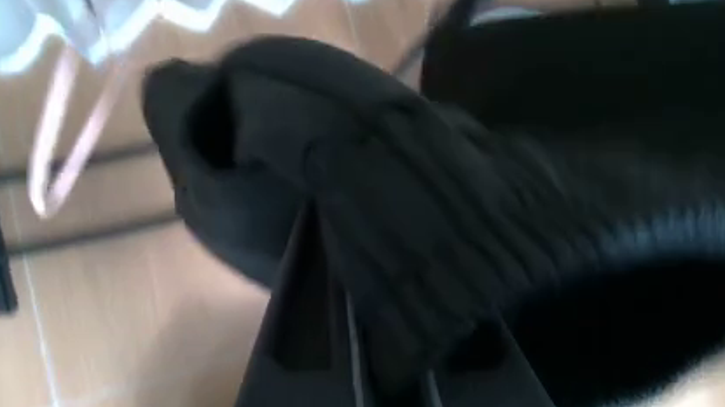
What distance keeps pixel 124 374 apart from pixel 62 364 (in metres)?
0.130

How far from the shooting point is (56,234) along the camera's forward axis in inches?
46.05

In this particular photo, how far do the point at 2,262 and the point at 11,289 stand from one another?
0.187 ft

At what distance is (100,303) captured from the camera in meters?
1.176

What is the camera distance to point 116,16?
1.205 m

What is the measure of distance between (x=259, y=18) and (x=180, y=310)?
0.703m

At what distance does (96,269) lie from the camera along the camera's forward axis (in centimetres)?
118.4

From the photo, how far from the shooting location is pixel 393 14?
1449 millimetres

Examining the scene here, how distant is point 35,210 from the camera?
1.162m

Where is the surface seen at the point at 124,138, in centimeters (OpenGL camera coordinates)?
(-52.8, 14.4, -123.5)

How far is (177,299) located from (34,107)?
0.521 meters

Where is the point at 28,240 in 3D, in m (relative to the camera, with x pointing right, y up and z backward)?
(-0.707, -0.077, -1.154)

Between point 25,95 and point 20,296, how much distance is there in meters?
0.434

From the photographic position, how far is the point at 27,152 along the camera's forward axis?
3.848ft

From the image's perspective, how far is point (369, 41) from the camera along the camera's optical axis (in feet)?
4.659

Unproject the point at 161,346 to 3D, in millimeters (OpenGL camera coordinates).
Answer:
(-435, -309, -1193)

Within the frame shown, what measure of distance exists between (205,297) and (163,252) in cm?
13.6

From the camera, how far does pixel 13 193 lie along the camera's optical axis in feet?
3.805
